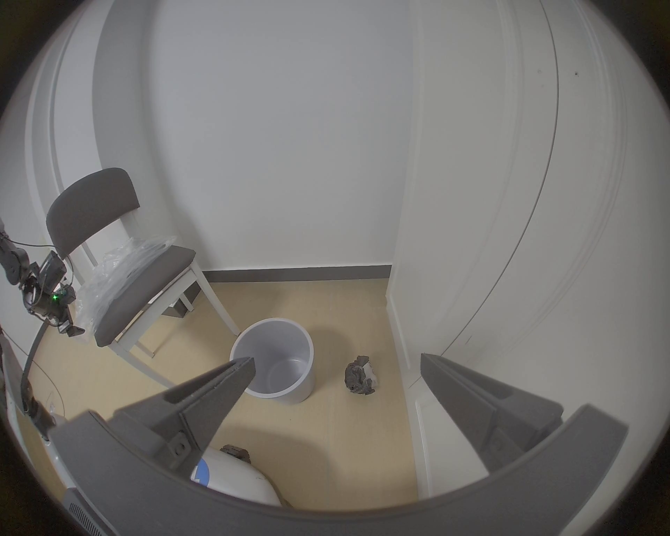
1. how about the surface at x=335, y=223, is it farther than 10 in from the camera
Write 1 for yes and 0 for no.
1
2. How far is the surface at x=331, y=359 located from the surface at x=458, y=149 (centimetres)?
Approx. 71.0 cm
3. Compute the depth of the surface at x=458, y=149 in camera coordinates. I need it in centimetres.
Approx. 22.1 cm
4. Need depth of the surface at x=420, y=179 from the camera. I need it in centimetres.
Approx. 36.8 cm
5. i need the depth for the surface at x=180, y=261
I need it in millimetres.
Approx. 422 mm
